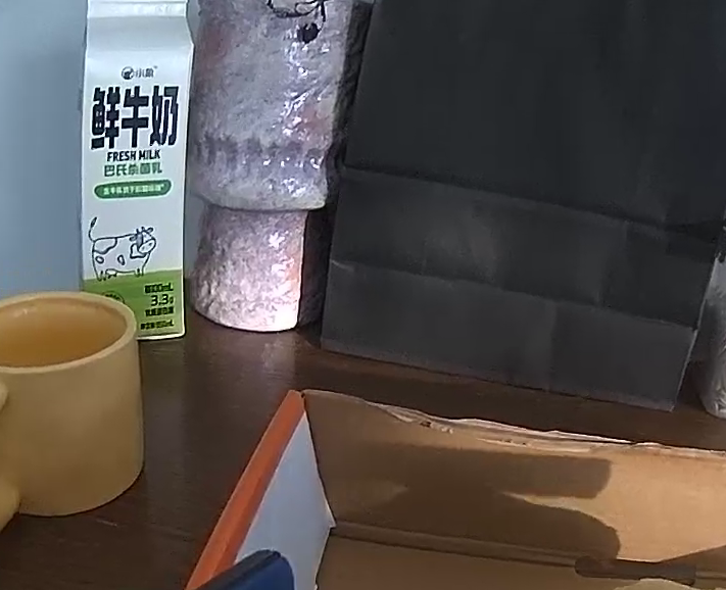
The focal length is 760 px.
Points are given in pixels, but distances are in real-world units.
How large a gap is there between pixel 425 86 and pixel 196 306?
23.5 cm

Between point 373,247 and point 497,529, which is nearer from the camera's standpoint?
point 497,529

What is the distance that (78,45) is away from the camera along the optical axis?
2.095 feet

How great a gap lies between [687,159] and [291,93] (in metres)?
0.26

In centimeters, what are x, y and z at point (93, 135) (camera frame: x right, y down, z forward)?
(-17.5, -10.3, 46.2)

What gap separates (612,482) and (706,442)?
18.6 centimetres

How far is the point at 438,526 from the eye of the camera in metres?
0.33

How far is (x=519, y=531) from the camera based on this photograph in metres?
0.32

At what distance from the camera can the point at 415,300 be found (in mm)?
517

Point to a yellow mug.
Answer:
[43,403]

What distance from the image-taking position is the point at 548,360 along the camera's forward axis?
0.50 meters

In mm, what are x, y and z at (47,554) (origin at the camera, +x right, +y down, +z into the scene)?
(-146, 109, 306)

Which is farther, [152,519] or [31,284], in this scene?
[31,284]

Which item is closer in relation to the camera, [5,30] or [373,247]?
[373,247]

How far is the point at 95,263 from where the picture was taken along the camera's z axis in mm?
489

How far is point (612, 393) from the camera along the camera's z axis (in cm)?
49.7

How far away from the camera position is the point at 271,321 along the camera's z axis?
55.6cm

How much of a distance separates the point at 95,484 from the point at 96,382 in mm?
52
